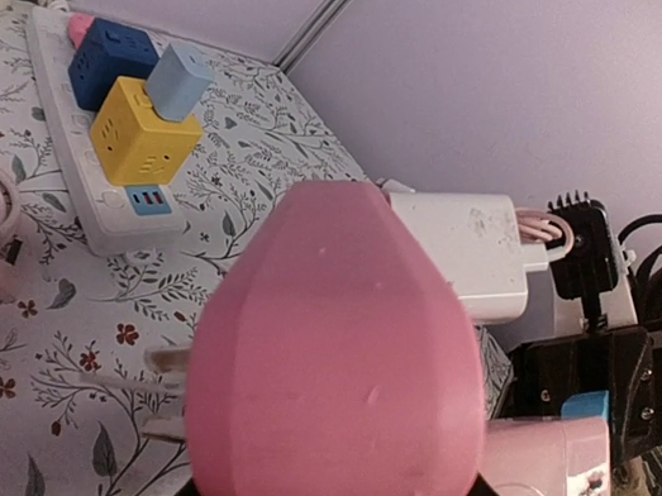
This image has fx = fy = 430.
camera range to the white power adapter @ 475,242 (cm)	12.6
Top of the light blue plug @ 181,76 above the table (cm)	13.3
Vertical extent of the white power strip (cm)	3.1
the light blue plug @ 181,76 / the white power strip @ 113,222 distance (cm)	11.0
